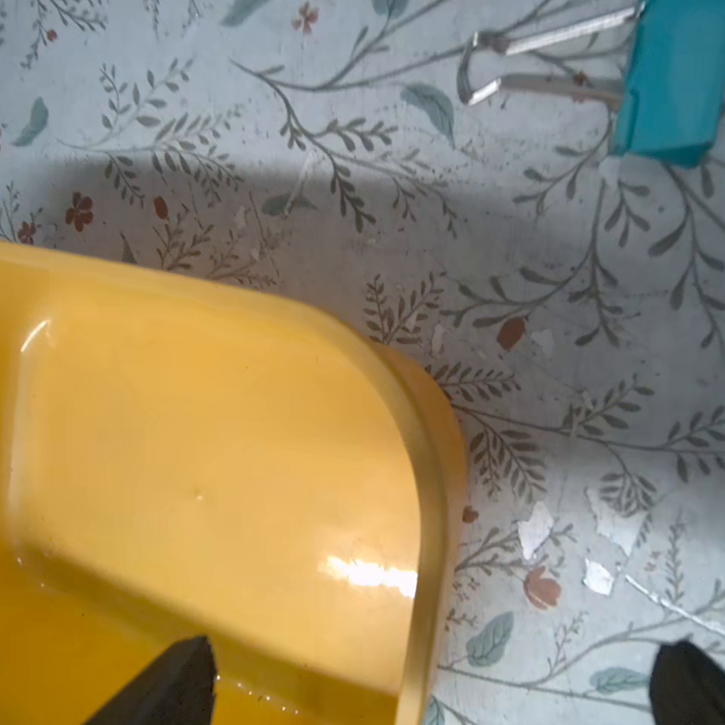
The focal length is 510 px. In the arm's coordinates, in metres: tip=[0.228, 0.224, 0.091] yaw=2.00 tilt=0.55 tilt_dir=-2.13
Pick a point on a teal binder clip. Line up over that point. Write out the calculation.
Teal binder clip: pixel (668, 99)
Where the gripper would land: (517, 537)
Error right in the image ≈ 0.043 m
Error up in the image ≈ 0.121 m
Image right, in the arm's axes = (cos(yaw), sin(yaw)) = (cos(2.00), sin(2.00)) = (-0.416, 0.909)
Image up, in the arm's axes = (-sin(yaw), cos(yaw)) = (-0.909, -0.416)
Move = error right * image right + error up * image up = 0.043 * (-0.416, 0.909) + 0.121 * (-0.909, -0.416) = (-0.128, -0.011) m
New position = tip + move = (0.228, 0.224) + (-0.128, -0.011) = (0.100, 0.213) m
Distance to move = sqrt((-0.128)^2 + (-0.011)^2) = 0.128 m
Already lined up (within 0.02 m)? 0.128 >= 0.02, so no
